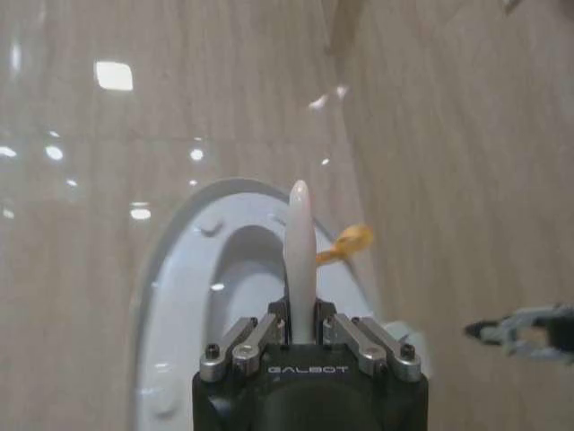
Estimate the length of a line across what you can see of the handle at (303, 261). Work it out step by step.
Real span ~ 2.0 cm
Edge pixels: (284, 263), (316, 261)
Apparent span = sqrt((316 - 284)**2 + (263 - 261)**2) = 32 px
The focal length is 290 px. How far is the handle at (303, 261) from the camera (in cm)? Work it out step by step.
Depth = focal length * real span / apparent span = 290 * 2.0 / 32 = 18.1 cm
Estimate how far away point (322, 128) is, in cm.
106.5
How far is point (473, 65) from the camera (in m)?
0.613
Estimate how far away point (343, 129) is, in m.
1.073
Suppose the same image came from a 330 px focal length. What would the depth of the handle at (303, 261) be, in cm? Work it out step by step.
Depth = focal length * real span / apparent span = 330 * 2.0 / 32 = 20.6 cm
